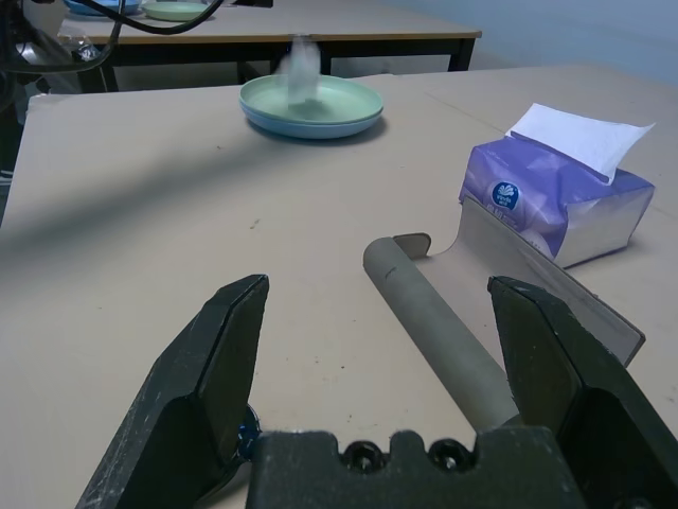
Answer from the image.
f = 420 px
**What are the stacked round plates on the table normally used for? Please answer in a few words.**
Holding or serving food

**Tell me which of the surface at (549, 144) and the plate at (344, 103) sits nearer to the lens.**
surface at (549, 144)

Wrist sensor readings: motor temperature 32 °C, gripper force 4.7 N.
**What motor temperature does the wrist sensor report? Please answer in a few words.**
32 °C

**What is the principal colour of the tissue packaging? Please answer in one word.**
Purple

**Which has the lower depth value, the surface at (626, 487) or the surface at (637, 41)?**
surface at (626, 487)

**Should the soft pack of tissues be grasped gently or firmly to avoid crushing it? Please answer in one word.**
Gently

